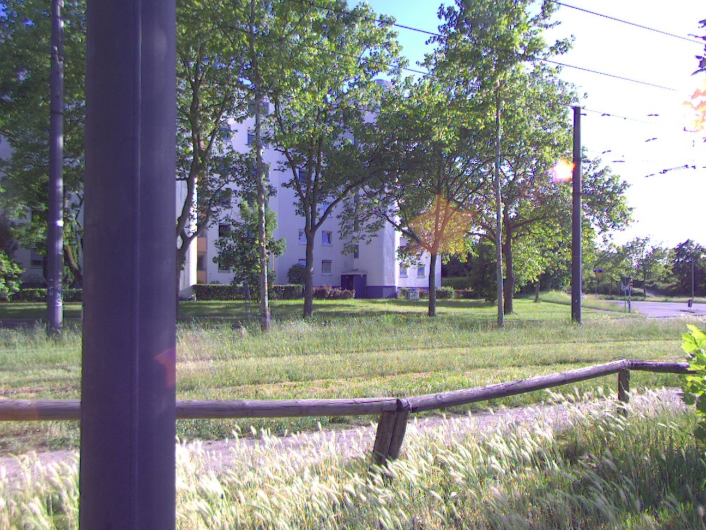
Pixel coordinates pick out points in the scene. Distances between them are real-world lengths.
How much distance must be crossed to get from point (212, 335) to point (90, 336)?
321 cm

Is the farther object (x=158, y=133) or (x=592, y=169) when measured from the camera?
(x=592, y=169)

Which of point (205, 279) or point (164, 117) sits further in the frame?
point (205, 279)

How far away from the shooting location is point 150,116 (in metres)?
1.88

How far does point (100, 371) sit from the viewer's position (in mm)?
7470

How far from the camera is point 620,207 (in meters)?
32.6

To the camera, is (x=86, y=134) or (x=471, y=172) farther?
(x=471, y=172)

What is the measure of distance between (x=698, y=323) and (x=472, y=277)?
149ft

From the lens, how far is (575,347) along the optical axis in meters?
11.6

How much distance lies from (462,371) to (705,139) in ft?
15.9

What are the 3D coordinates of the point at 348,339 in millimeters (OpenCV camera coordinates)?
(-104, 1718, 12821)

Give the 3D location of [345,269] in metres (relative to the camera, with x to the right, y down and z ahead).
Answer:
(-0.72, 0.48, 53.00)

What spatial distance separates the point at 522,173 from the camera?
30.0 m

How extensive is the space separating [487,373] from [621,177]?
28.3 metres

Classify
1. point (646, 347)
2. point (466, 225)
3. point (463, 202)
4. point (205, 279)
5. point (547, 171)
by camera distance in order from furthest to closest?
point (205, 279) > point (463, 202) > point (466, 225) > point (547, 171) > point (646, 347)

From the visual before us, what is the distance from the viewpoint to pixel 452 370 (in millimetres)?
8651

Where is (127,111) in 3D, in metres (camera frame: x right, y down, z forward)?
(-0.77, -0.50, 1.82)

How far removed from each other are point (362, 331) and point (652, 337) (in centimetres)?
896

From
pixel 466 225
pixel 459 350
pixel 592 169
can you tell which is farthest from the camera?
pixel 466 225

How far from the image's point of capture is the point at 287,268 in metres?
48.2

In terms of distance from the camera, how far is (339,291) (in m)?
47.7

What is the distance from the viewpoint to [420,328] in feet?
47.5

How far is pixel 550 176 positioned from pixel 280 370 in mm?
26095
